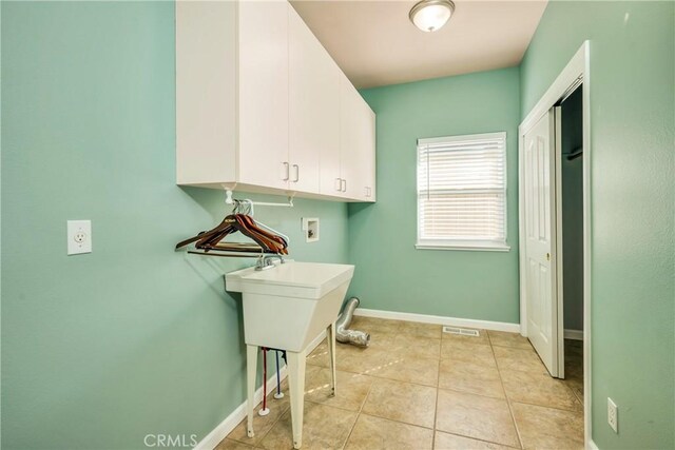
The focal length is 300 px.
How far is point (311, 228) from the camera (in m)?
2.686
